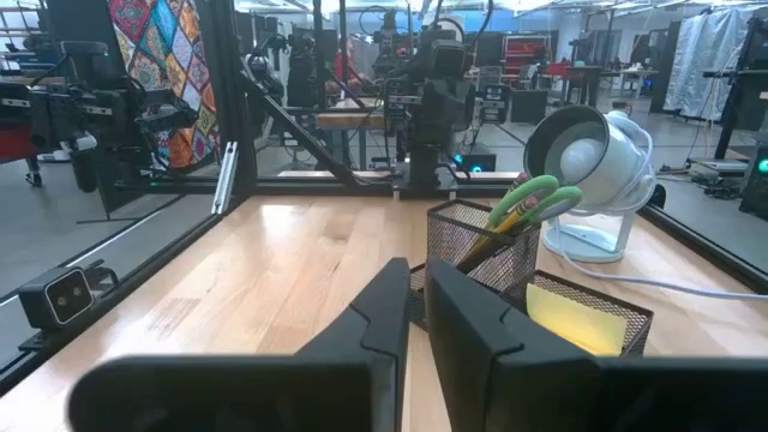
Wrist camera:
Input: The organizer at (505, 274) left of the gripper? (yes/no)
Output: No.
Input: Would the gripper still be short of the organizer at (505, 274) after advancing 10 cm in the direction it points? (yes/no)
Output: Yes.
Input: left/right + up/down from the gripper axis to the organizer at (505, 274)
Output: Right 10.7 cm, down 13.0 cm.
